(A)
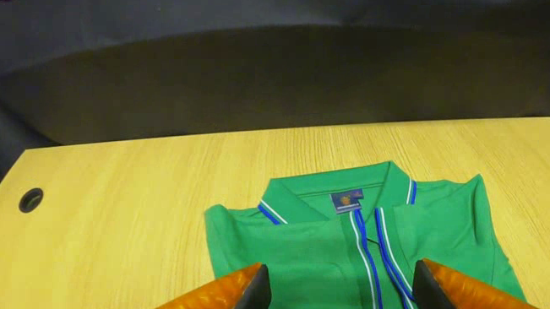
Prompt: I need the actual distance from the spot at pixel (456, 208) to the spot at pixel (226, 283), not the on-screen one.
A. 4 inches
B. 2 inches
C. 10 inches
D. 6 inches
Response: C.

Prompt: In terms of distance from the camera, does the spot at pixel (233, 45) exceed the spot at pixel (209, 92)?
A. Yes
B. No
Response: B.

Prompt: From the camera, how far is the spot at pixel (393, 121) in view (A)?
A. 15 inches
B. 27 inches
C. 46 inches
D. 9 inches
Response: A.

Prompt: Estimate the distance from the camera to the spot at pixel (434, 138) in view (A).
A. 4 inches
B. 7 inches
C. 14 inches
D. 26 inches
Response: C.

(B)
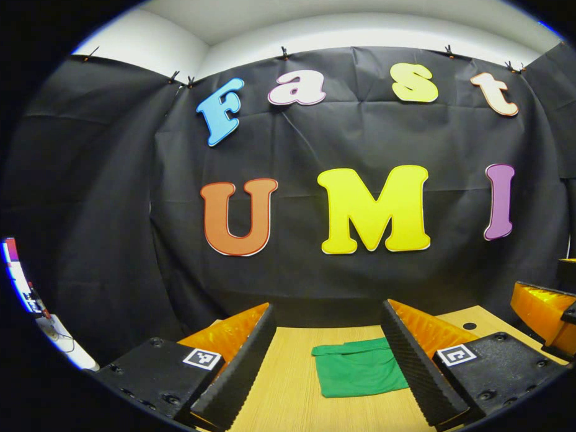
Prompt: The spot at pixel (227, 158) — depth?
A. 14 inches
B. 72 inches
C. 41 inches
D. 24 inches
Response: D.

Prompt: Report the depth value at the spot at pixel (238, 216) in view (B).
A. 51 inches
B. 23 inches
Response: B.

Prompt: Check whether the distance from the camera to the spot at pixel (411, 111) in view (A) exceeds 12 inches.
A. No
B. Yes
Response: B.

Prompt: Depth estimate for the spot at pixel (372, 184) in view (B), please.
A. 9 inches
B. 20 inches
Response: B.

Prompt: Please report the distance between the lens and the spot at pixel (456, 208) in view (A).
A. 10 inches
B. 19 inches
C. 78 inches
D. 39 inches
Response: A.

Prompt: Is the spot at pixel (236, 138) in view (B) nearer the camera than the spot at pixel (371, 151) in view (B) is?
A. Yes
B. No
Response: B.

